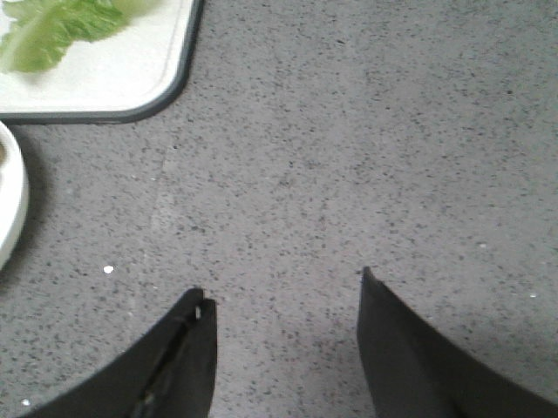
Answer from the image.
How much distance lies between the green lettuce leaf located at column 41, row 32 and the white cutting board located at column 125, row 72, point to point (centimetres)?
7.7 centimeters.
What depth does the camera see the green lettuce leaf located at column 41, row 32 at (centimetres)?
34.0 centimeters.
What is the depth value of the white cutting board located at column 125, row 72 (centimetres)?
33.1 centimeters.
